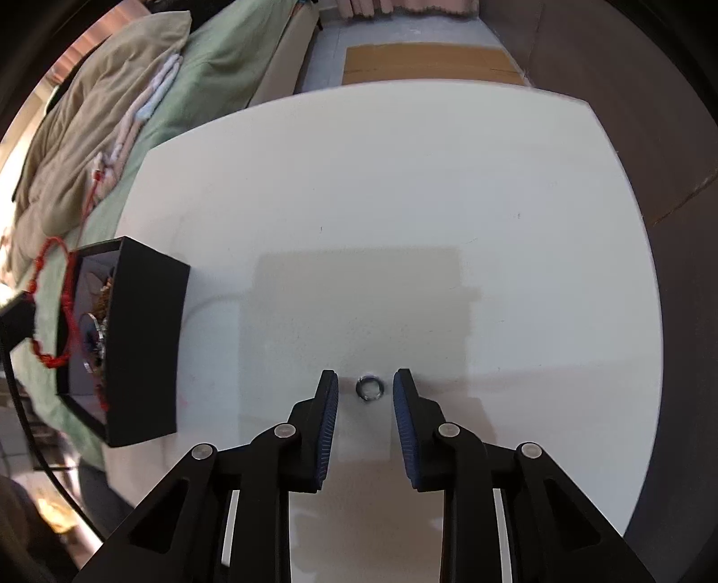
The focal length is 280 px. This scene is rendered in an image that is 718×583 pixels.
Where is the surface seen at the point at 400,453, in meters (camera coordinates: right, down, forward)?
(0.018, 0.068, 0.117)

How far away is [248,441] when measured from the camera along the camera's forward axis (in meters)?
0.131

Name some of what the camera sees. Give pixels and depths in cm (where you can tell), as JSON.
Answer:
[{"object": "white table", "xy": [404, 202], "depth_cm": 13.7}, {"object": "red bracelet", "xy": [50, 310]}, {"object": "small silver ring", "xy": [369, 387]}]

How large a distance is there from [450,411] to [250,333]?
4.31 inches

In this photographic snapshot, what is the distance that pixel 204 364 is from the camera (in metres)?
0.144

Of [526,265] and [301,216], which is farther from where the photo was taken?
[301,216]

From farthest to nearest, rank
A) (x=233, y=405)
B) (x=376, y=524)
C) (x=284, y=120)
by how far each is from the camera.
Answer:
(x=284, y=120) → (x=233, y=405) → (x=376, y=524)

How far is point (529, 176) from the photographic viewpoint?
12.5cm

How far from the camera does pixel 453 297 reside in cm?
12.5

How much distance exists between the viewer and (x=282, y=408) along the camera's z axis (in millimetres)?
131

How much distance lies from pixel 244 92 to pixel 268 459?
0.616m

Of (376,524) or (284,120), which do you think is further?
(284,120)

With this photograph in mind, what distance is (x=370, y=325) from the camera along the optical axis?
0.427 ft

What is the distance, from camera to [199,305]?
0.494 ft

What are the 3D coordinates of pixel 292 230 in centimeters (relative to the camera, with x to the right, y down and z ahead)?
(-3.9, -4.4, 14.6)

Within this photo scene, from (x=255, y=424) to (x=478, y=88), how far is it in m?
0.267

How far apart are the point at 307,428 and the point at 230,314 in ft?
0.305

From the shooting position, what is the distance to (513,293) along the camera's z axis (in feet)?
0.390
